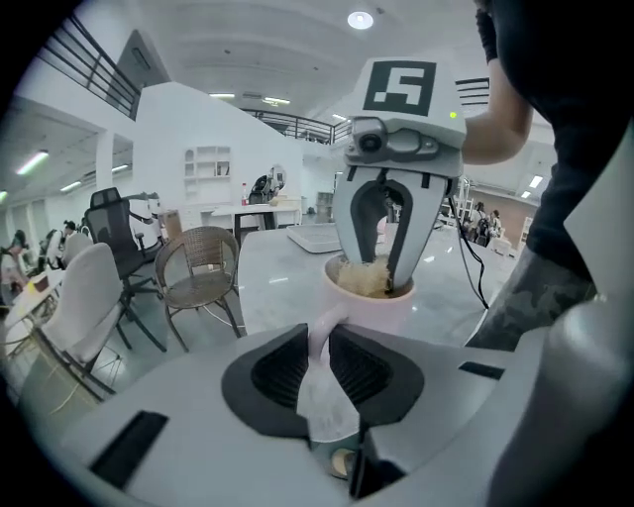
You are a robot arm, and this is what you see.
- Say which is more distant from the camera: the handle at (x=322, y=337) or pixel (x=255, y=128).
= pixel (x=255, y=128)
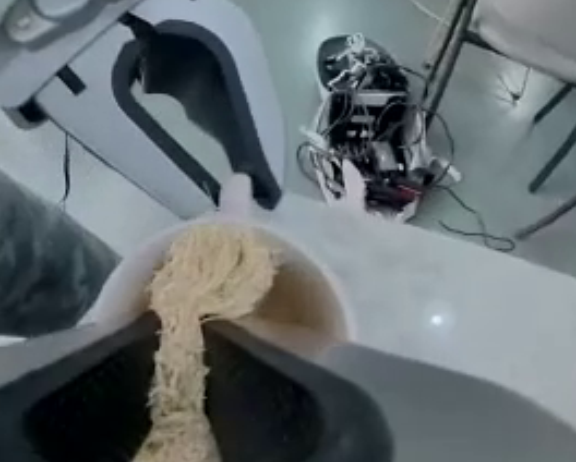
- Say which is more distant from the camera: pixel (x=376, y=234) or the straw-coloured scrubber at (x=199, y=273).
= pixel (x=376, y=234)
